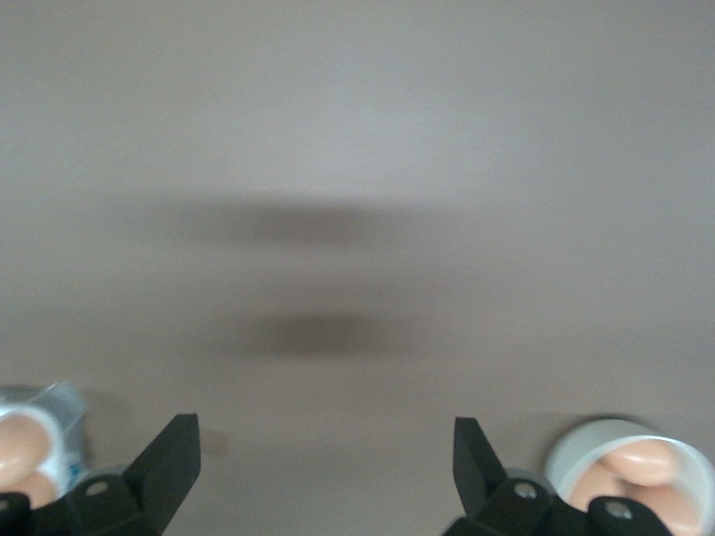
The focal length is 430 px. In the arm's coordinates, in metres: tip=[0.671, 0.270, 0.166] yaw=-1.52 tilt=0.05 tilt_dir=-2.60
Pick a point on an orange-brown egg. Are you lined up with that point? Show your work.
Orange-brown egg: at (646, 462)
Going straight down, the gripper lands at: (338, 311)
Offset right in the image ≈ 0.230 m
Offset up in the image ≈ -0.112 m
Image right, in the arm's axes = (cos(yaw), sin(yaw)) = (cos(-1.52), sin(-1.52)) = (0.051, -0.999)
Image up, in the arm's axes = (-sin(yaw), cos(yaw)) = (0.999, 0.051)
Move = offset right * image right + offset up * image up = 0.230 * (0.051, -0.999) + (-0.112) * (0.999, 0.051) = (-0.100, -0.235) m
New position = tip + move = (0.671, 0.270) + (-0.100, -0.235) = (0.571, 0.035) m
Distance to move = sqrt((-0.100)^2 + (-0.235)^2) = 0.255 m
Lined up (within 0.02 m)? 0.255 >= 0.02, so no
